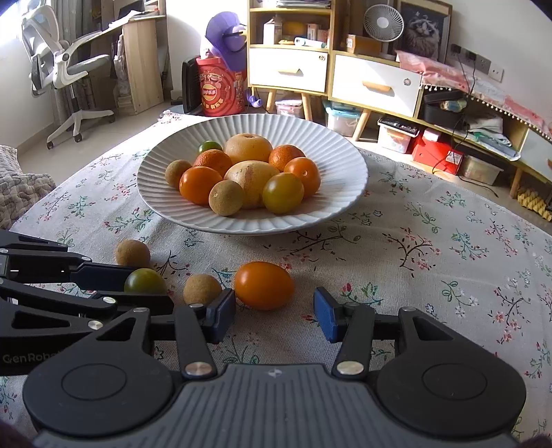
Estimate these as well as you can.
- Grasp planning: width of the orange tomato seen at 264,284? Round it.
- 3 centimetres or so.
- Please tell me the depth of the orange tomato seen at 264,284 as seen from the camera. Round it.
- About 14 centimetres.
